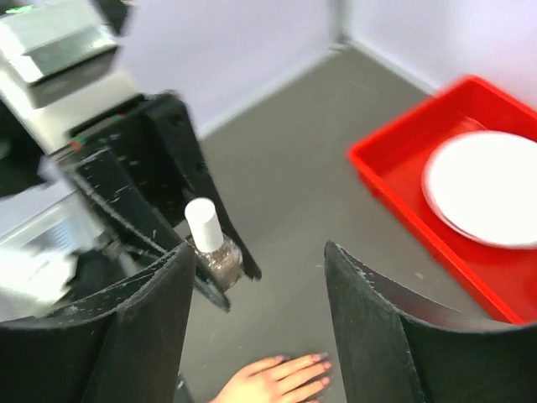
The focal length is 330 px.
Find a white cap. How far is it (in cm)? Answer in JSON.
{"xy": [200, 211], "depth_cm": 17.1}
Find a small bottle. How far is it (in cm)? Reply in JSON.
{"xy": [221, 255], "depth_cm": 19.3}
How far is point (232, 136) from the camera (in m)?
0.744
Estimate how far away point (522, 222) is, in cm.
49.2
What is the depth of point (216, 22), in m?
0.672
